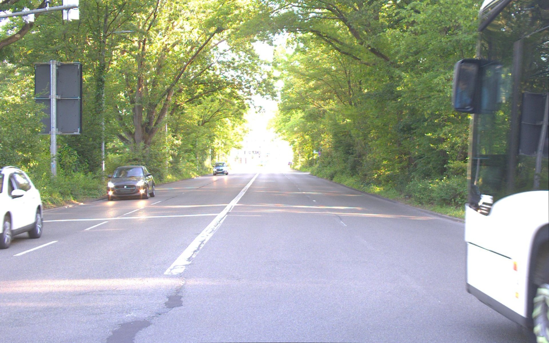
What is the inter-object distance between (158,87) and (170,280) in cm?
5664

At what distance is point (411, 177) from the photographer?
135 ft

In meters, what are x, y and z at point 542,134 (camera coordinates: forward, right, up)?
(6.62, 1.82, 0.23)

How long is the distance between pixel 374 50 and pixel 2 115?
59.3ft

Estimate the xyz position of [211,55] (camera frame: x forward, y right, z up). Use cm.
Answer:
(6569, -411, 748)

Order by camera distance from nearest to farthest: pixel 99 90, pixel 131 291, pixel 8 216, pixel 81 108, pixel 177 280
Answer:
pixel 131 291 → pixel 177 280 → pixel 8 216 → pixel 81 108 → pixel 99 90

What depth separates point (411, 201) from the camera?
36.3 metres

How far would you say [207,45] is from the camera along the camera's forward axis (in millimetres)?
63763

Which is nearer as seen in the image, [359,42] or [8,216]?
[8,216]

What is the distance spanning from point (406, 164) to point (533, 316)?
3611 cm

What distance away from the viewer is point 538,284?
671cm

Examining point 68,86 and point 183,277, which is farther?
point 68,86

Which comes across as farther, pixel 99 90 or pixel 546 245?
pixel 99 90

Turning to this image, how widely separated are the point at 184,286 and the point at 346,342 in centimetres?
392

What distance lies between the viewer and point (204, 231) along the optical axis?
800 inches

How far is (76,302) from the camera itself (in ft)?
34.6

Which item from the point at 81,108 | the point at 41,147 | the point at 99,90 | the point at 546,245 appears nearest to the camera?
the point at 546,245

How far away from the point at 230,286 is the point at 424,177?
2703cm

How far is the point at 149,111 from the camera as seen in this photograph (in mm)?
67607

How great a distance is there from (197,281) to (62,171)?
28059mm

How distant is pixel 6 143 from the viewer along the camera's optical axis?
3296 centimetres

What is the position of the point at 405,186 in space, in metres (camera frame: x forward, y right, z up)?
(42.24, 5.74, -0.79)

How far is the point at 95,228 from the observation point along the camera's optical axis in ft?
74.4
